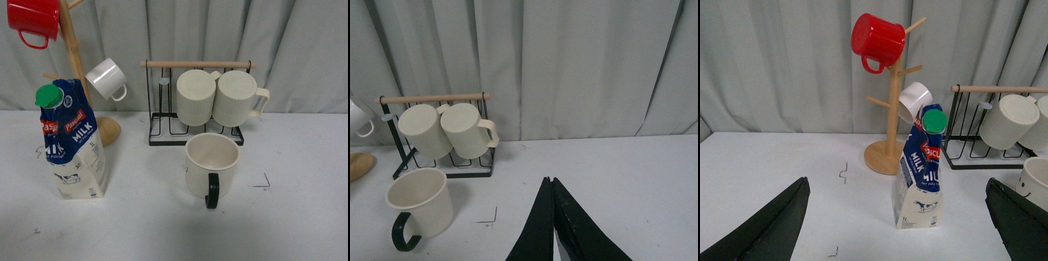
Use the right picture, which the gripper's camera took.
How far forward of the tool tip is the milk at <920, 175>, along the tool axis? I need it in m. 0.162 m from the fingertips.
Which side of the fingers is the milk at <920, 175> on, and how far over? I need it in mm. 58 mm right, roughly.
